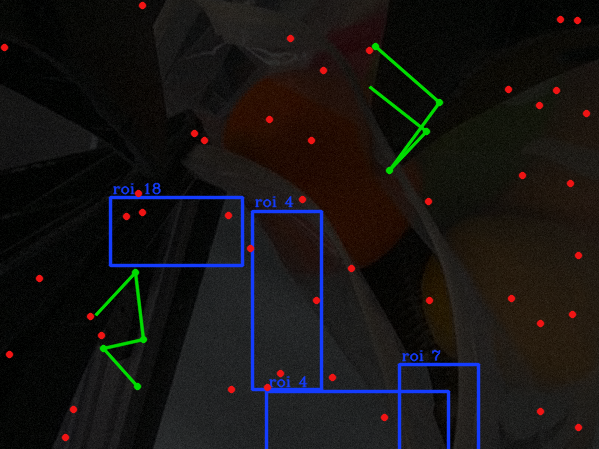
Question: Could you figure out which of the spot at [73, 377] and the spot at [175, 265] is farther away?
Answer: spot at [175, 265]

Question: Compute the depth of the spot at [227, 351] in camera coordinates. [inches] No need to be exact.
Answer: 18

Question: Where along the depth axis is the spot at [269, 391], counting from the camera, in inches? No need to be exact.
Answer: 17

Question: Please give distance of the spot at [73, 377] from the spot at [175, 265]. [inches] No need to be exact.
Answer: 14

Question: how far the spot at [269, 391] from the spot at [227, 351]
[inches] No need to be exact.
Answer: 2

